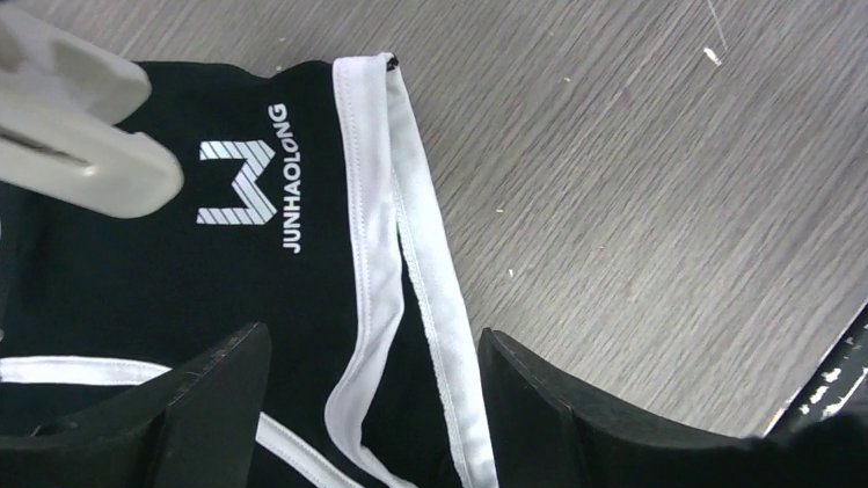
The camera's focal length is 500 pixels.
- If an object sitting exactly at the photo's centre swapped places with the white clip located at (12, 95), which way would the white clip move, left or right?
A. left B. right
- B. right
- In the camera view, which side of the white clip, left or right, faces toward the gripper?
A. right B. left
- A. right
